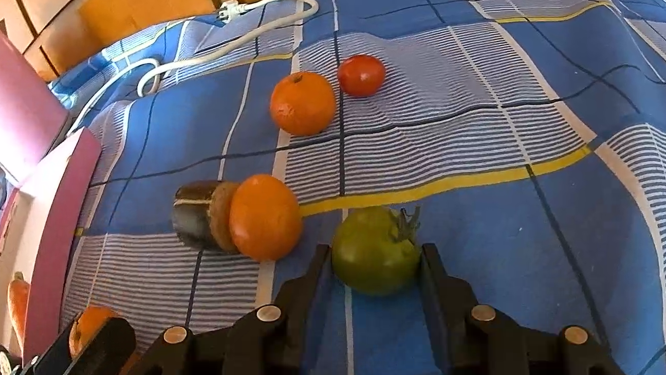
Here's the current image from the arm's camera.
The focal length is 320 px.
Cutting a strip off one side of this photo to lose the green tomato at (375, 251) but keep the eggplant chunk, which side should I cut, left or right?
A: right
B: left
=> A
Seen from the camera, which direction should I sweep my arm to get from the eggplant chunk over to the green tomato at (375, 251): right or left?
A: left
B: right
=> B
